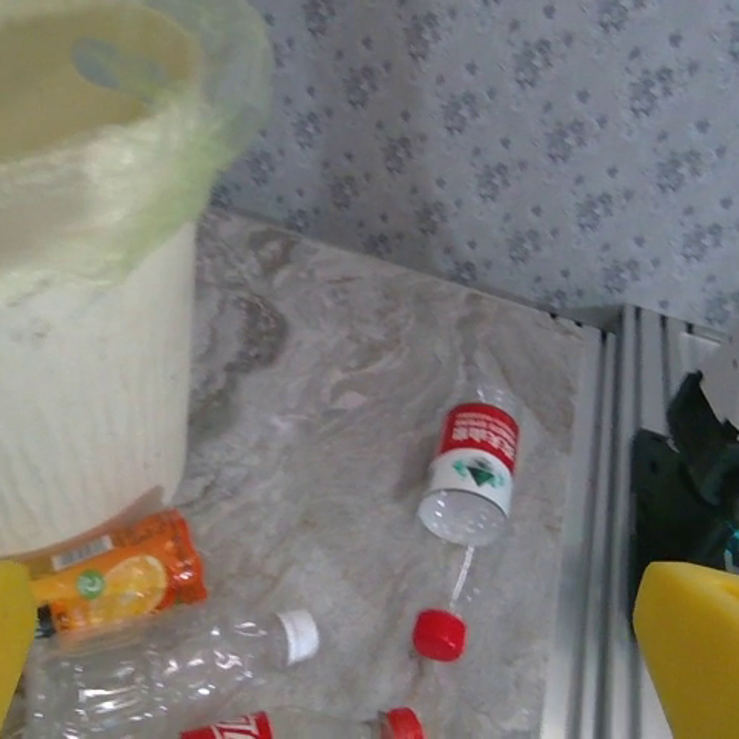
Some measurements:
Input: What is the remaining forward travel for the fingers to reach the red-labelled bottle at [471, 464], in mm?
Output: 295 millimetres
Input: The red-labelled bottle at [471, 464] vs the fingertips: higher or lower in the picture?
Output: Higher
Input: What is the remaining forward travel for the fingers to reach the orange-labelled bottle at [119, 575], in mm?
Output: 193 millimetres
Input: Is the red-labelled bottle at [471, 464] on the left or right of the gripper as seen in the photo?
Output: Right
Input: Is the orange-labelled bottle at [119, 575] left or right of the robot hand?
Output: Left
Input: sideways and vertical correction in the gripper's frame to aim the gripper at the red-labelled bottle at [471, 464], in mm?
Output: 101 millimetres right, 176 millimetres down
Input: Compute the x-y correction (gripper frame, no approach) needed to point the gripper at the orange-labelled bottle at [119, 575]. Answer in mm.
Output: 123 millimetres left, 186 millimetres down
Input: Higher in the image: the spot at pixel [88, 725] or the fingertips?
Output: The fingertips
